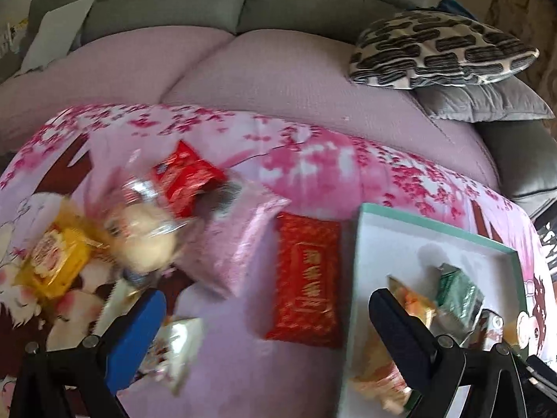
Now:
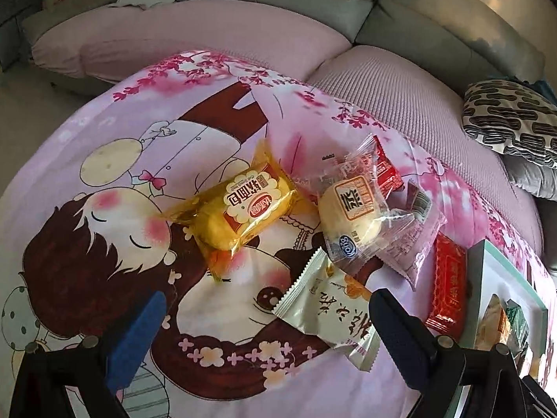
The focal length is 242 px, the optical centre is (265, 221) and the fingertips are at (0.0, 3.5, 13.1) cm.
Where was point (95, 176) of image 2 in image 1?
out of view
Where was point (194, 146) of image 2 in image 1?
[40, 215]
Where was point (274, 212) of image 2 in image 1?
[68, 260]
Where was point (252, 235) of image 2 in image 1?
[65, 282]
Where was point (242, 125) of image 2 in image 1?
[71, 181]
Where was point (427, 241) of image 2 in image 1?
[234, 241]
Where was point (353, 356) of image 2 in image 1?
[162, 382]
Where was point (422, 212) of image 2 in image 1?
[223, 208]
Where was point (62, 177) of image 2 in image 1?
out of view
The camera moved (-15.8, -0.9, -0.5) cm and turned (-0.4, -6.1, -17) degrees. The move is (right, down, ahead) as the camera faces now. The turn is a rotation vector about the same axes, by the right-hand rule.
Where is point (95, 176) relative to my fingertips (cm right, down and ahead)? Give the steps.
In image 1: out of view, so can't triangulate
Depth by eye ≈ 18.6 cm
Right of the camera ≈ -16.2 cm
Down from the camera ≈ -4.3 cm
Offset = (right, down, depth) - fingertips = (-16.2, -4.3, 18.6) - (0.0, 3.5, 13.1) = (-16.2, -7.8, 5.5) cm
Between the fingers? no
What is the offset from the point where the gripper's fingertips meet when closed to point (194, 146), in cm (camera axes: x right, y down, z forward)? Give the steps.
In image 1: (40, 215)
Lens distortion: too large to triangulate
Depth by eye ≈ 21.8 cm
Right of the camera ≈ -6.8 cm
Down from the camera ≈ -7.2 cm
Offset = (right, down, depth) - fingertips = (-6.8, -7.2, 21.8) - (0.0, 3.5, 13.1) = (-6.8, -10.7, 8.7) cm
Between the fingers? no
